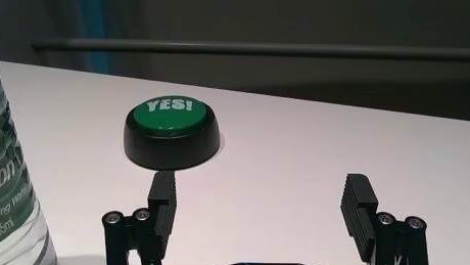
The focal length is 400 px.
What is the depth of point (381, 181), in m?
0.335
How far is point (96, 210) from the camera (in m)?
0.307
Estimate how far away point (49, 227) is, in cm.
29.1
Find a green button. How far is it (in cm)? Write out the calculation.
Location: (168, 115)
Edge pixels: (134, 115), (204, 115)
Size in the image = 204 - 134 = 70 px
Physical size ≈ 6.1 cm
Distance = focal length · physical size / size in the image = 400 · 6.1 / 70 = 34.9 cm
